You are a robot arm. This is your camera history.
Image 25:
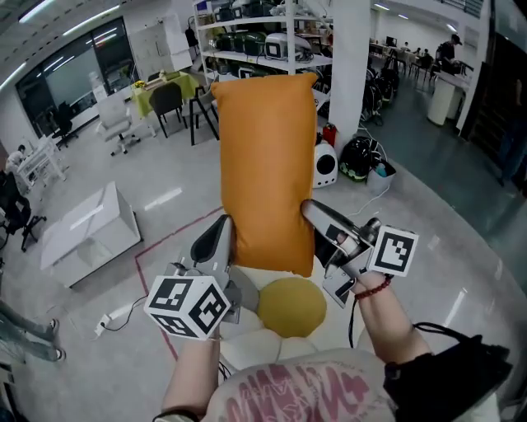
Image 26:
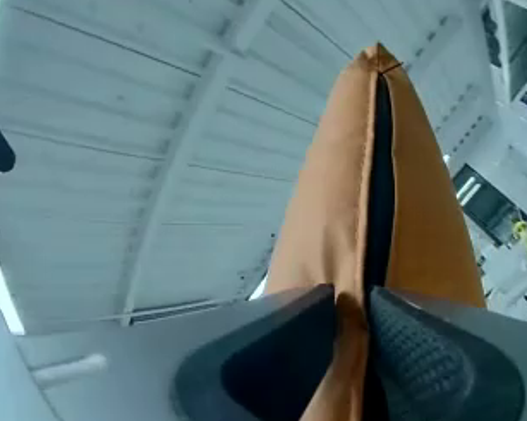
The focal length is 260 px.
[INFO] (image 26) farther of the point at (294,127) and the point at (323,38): point at (294,127)
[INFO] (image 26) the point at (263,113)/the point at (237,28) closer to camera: point at (237,28)
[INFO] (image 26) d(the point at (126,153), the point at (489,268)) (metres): 3.7
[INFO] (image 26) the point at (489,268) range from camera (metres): 2.3
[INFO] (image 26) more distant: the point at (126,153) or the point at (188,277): point at (188,277)
